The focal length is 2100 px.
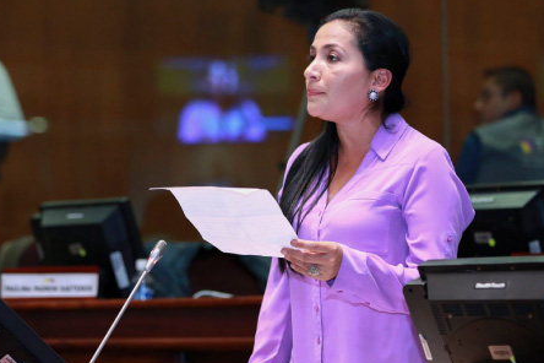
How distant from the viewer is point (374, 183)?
3.99m

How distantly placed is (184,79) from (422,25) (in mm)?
1554

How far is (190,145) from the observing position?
11.9 m

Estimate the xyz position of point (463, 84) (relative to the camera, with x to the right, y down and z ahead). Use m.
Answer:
(1.00, -0.51, 11.01)

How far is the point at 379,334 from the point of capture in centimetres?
390

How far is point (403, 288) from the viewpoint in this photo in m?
3.49

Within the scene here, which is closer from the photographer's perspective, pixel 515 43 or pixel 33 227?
pixel 33 227

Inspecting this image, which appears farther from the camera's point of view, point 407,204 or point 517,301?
point 407,204

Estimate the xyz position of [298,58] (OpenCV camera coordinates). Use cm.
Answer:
(15, -69, 1171)

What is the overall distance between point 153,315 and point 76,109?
19.2 feet

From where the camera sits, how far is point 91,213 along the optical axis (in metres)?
7.37

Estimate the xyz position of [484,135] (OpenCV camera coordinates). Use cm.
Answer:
(109, -24, 1078)

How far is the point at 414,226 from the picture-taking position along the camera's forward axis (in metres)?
3.83

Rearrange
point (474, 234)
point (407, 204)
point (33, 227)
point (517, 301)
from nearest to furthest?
1. point (517, 301)
2. point (407, 204)
3. point (474, 234)
4. point (33, 227)

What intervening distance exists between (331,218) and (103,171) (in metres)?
8.13

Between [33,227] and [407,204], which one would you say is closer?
[407,204]

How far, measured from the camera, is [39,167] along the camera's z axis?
12.1 meters

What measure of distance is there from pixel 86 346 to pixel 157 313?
0.82ft

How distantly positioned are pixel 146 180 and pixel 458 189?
318 inches

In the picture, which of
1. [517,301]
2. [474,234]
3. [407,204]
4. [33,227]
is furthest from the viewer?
[33,227]

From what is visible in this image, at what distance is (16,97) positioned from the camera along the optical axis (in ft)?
39.7

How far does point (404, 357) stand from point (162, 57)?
8.24 metres

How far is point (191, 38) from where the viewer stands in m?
12.0
